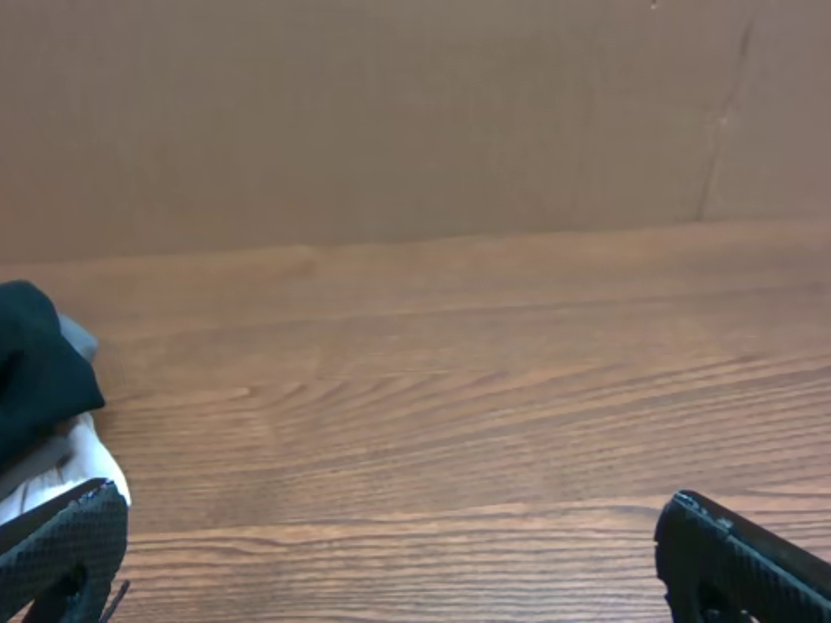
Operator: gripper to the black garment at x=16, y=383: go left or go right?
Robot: Easy: left.
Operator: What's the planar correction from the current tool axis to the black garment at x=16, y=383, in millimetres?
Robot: It's 174 mm to the left and 69 mm down.
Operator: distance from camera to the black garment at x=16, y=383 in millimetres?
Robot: It's 256 mm away.
